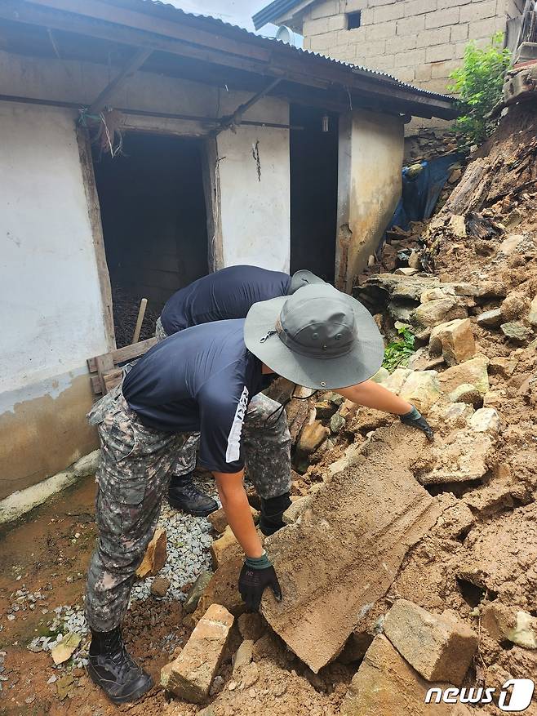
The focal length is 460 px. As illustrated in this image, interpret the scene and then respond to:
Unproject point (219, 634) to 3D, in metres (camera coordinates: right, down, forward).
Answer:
(-0.24, 1.34, 2.21)

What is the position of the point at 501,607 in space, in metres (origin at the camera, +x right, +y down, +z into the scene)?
(0.93, 0.99, 1.81)

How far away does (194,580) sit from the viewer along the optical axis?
10.3ft

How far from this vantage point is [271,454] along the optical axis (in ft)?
9.77

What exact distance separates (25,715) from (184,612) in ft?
3.06

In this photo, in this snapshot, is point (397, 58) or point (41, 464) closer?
point (41, 464)

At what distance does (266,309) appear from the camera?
7.36 feet

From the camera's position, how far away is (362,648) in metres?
2.10

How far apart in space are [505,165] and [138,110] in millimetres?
4791

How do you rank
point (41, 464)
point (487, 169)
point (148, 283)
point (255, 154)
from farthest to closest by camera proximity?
1. point (148, 283)
2. point (487, 169)
3. point (255, 154)
4. point (41, 464)

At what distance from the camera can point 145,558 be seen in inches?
124

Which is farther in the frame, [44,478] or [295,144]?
[295,144]

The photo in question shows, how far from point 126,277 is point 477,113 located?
649cm

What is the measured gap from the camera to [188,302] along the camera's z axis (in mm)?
3809

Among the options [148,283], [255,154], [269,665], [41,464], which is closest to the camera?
[269,665]

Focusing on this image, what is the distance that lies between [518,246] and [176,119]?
3.71 meters

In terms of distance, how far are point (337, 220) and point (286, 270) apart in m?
1.40

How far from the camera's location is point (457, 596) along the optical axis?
204 cm

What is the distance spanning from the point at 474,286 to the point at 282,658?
3.72 m

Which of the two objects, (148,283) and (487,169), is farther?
(148,283)

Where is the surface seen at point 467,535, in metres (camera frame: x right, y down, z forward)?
(0.98, 0.88, 2.26)

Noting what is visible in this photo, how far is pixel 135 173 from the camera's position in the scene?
7199 millimetres

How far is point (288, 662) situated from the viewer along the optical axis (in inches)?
85.0
